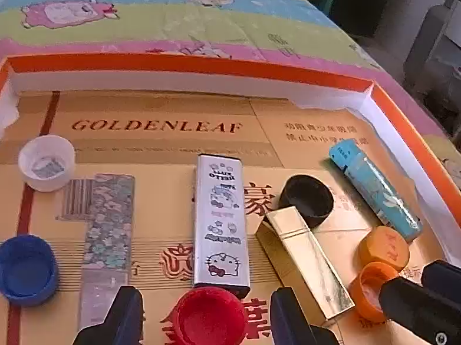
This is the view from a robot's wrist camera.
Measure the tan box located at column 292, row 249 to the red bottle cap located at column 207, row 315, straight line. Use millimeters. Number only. 50
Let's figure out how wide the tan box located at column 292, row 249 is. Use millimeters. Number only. 24
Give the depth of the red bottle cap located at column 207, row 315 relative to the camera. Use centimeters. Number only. 14.8
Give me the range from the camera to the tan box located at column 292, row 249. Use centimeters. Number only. 16.4
